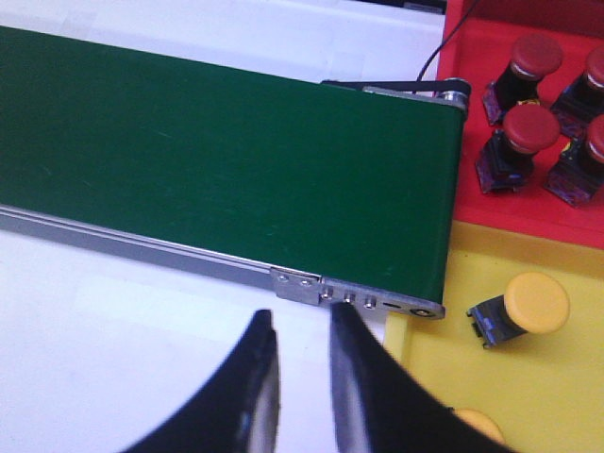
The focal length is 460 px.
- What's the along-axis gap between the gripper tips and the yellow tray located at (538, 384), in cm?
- Approx. 17.2 centimeters
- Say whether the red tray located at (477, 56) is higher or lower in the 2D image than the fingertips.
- Higher
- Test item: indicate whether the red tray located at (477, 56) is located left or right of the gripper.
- Right
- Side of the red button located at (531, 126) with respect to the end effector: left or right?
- Right
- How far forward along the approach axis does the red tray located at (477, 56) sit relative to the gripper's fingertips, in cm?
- Approx. 38.0 centimeters
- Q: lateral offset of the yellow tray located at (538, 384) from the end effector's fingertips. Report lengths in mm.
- 165 millimeters to the right
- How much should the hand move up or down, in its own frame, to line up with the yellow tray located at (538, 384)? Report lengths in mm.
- 157 millimeters down
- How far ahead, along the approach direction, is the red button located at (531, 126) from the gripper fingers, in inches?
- Approx. 9.1 inches
